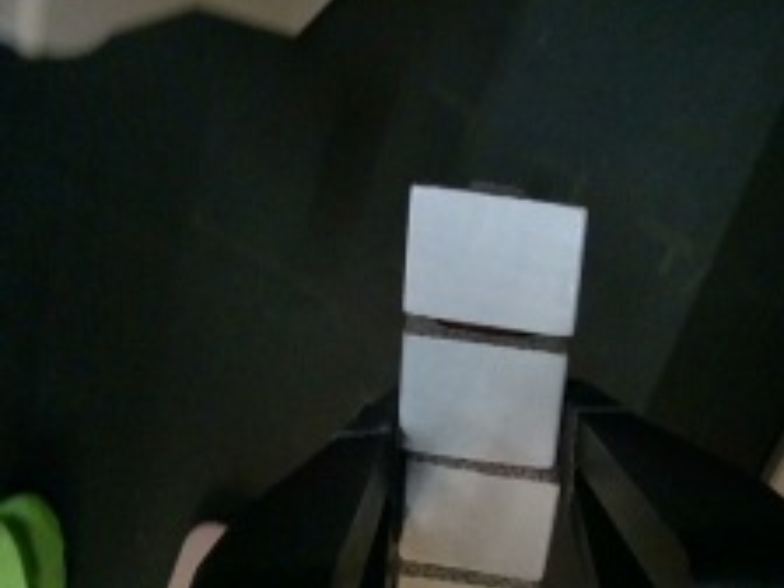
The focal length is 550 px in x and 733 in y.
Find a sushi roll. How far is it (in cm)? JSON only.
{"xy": [488, 292], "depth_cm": 11.0}
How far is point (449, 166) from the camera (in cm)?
20.0
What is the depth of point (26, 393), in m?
0.245
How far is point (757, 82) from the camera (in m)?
0.180
